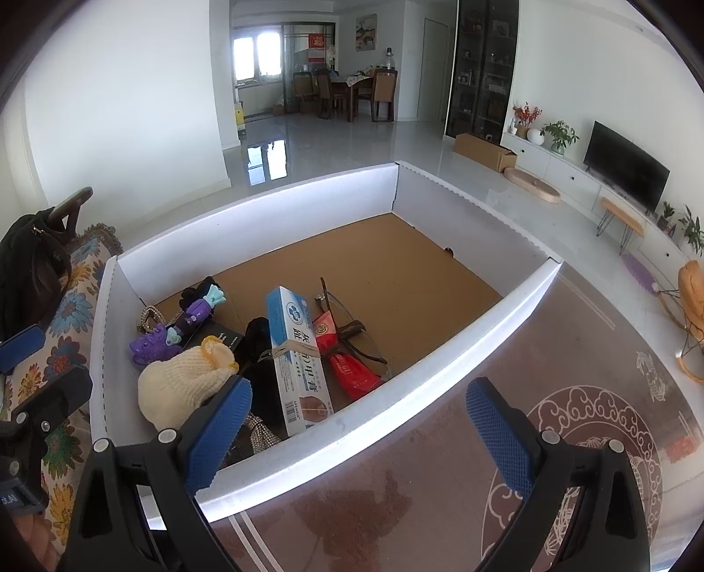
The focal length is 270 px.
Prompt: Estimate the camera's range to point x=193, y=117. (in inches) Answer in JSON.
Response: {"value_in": 49.3}

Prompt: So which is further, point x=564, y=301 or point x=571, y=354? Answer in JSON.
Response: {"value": "point x=564, y=301"}

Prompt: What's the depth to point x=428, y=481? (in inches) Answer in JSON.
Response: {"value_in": 7.7}

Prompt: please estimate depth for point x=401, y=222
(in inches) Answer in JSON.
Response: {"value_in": 18.2}

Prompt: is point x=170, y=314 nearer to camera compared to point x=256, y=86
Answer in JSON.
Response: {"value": true}

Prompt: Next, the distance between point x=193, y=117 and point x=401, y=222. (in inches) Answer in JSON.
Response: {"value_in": 70.5}

